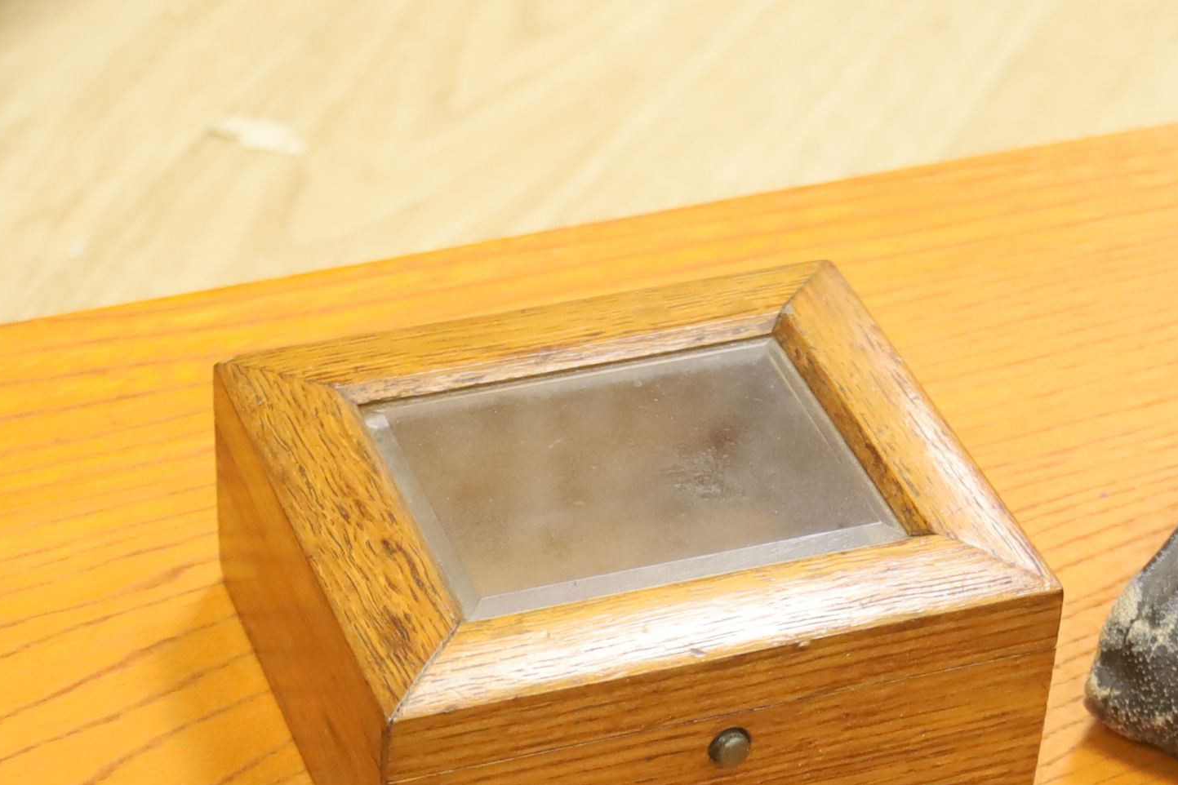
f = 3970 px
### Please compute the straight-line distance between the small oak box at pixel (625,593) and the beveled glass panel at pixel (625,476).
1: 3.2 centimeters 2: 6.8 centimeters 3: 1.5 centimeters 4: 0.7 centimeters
1: 3.2 centimeters

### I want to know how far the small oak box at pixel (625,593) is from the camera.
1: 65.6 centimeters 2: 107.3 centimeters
1: 65.6 centimeters

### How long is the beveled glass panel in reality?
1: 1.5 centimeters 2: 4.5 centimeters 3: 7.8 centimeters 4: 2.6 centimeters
3: 7.8 centimeters

